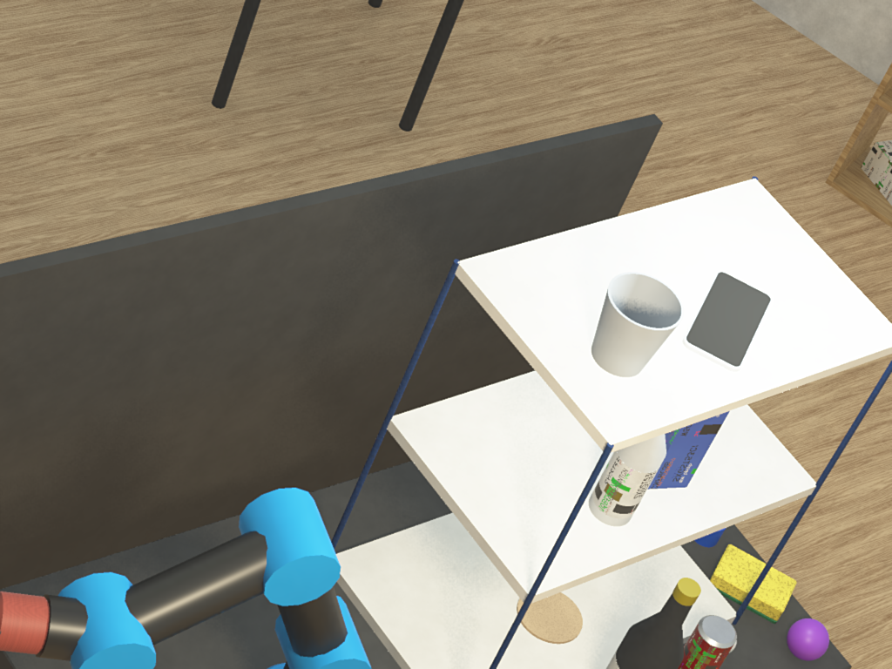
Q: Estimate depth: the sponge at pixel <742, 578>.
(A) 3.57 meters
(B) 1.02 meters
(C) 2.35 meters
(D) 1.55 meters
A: (A) 3.57 meters
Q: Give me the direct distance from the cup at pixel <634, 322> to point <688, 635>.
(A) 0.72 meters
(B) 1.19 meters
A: (A) 0.72 meters
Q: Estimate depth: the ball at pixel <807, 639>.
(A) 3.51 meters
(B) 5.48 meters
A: (A) 3.51 meters
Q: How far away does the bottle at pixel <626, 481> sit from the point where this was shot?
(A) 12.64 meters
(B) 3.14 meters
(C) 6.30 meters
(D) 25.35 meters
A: (B) 3.14 meters
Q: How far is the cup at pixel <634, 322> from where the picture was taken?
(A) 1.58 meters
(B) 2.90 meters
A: (B) 2.90 meters
